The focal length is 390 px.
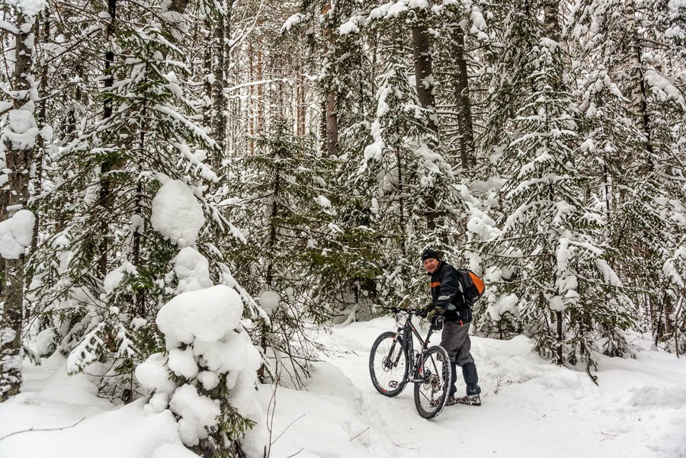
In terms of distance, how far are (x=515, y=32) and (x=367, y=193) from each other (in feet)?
18.8

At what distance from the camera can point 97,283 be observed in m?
4.41

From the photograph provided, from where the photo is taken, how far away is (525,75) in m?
9.52

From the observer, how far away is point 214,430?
2.89 m

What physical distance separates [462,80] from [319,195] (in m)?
8.33

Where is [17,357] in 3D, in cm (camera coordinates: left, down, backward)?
(295, 117, -353)

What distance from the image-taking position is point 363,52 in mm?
14797

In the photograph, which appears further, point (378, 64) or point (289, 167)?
point (378, 64)

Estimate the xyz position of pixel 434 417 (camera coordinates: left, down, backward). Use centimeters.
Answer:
(-138, 283, -584)

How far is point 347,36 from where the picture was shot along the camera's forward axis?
12.8 m

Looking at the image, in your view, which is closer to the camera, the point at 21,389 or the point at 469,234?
the point at 21,389

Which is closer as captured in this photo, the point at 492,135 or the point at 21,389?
the point at 21,389

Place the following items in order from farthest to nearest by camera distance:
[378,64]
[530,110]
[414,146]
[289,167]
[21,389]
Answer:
[378,64], [414,146], [530,110], [289,167], [21,389]

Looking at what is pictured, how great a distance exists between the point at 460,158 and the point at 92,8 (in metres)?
10.7

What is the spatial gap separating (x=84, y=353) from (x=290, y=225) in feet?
9.99

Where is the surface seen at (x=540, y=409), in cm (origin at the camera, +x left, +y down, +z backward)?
(-301, 275, -592)

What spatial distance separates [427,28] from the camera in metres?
10.5

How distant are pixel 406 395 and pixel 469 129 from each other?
8.56 meters

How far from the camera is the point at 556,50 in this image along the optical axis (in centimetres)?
891

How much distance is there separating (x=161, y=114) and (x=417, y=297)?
6.54m

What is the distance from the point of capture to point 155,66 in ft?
13.4

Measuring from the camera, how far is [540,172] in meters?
7.34

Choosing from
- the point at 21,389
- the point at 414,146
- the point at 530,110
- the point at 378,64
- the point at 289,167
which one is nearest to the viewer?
the point at 21,389
